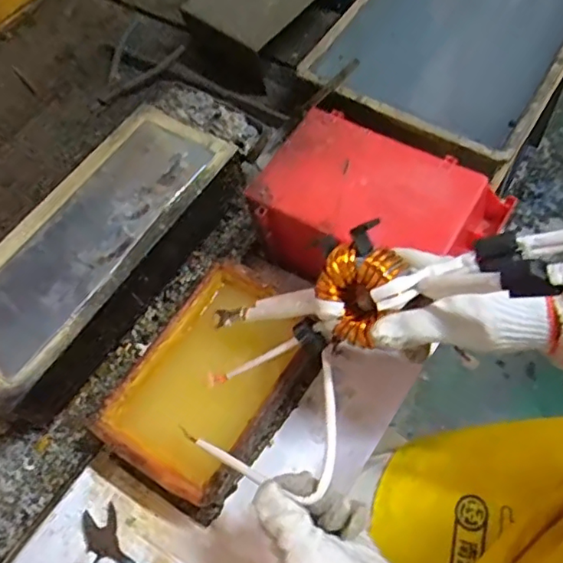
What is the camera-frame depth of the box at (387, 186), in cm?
57.0
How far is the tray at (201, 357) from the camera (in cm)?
53.6
